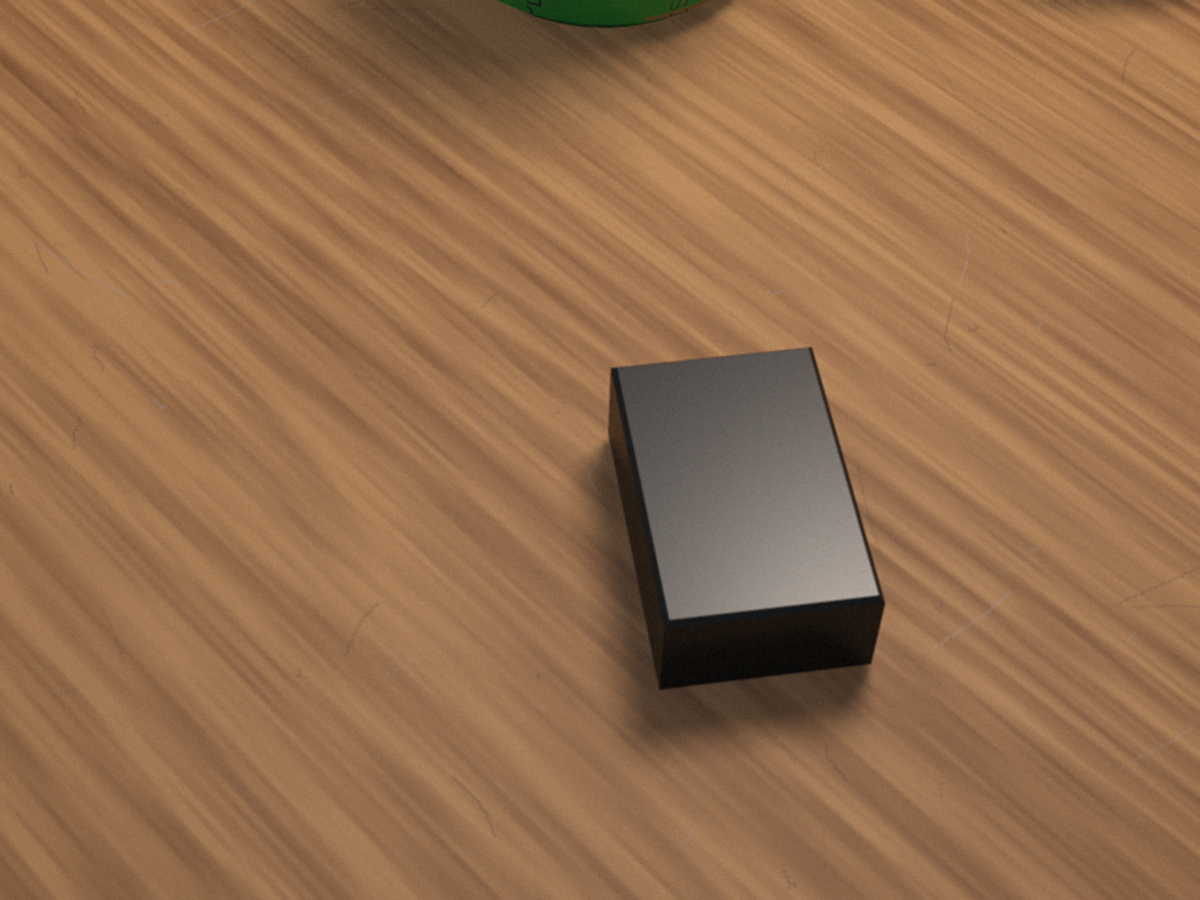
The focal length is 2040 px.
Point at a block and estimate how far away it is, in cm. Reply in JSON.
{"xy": [741, 519], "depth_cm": 35.9}
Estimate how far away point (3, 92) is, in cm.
45.6
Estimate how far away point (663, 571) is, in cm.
35.2
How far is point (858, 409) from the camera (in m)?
0.404
